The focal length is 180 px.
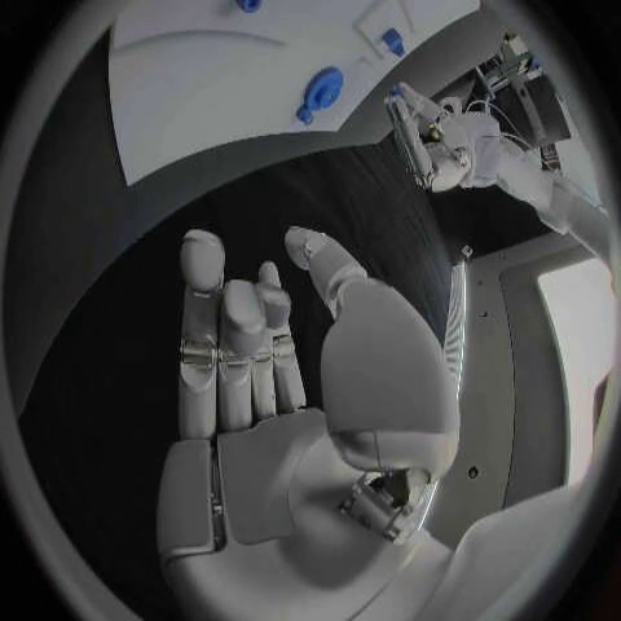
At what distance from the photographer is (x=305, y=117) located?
196mm

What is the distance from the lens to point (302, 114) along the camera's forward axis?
0.635ft
